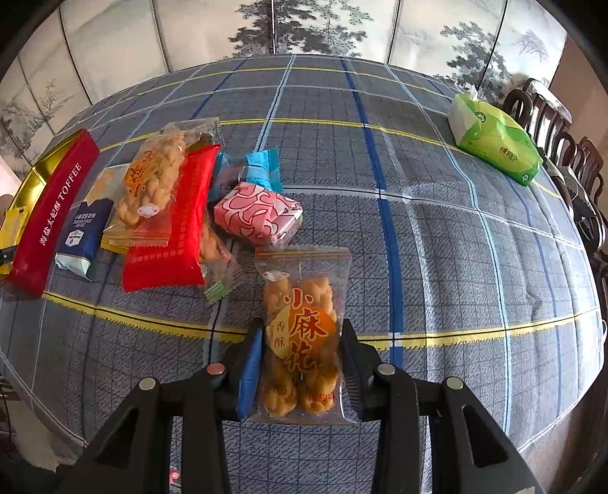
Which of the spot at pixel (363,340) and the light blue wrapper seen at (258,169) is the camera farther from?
light blue wrapper seen at (258,169)

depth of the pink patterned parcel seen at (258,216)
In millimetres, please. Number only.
129

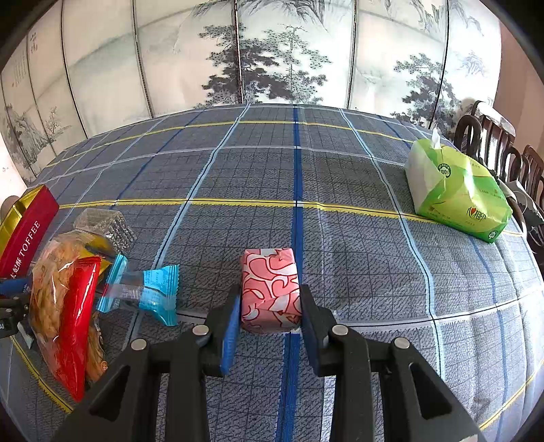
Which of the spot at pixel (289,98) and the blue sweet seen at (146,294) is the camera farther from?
spot at pixel (289,98)

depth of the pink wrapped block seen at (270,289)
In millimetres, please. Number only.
107

